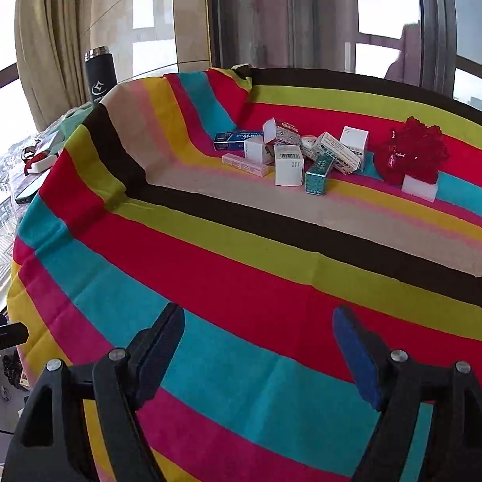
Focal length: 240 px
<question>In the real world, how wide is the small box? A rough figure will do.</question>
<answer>40 mm</answer>
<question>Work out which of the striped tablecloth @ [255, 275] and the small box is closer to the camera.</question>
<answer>the striped tablecloth</answer>
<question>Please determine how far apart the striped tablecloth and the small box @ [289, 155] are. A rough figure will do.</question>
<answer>195 mm</answer>
